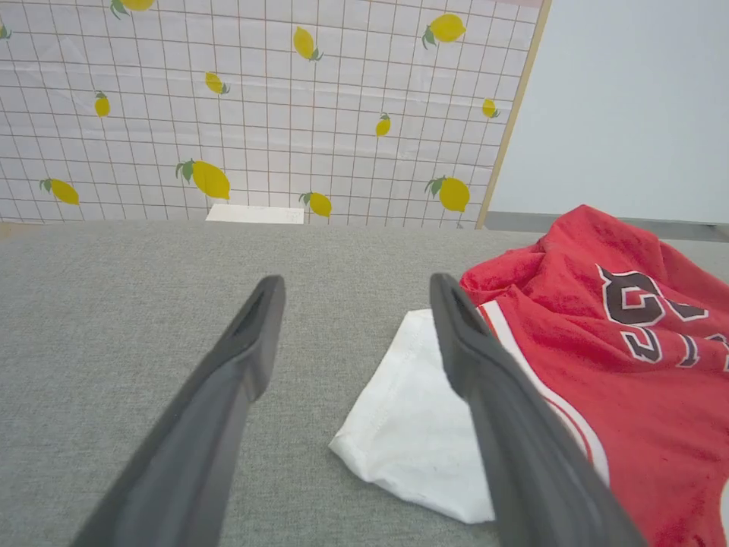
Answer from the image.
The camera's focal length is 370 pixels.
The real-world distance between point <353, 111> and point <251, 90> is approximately 201 millimetres.
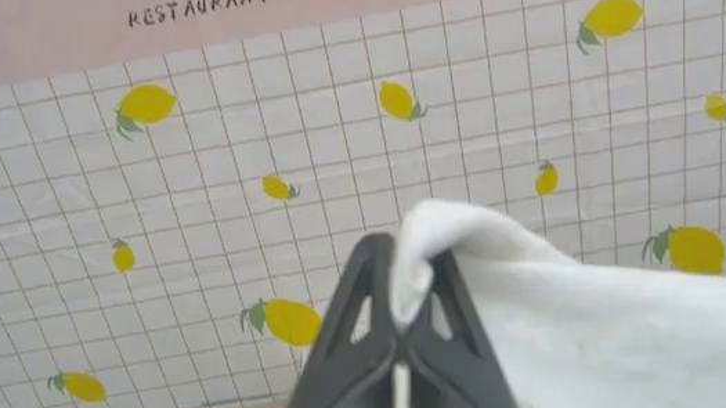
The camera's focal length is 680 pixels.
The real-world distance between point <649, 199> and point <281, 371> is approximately 547 millimetres.
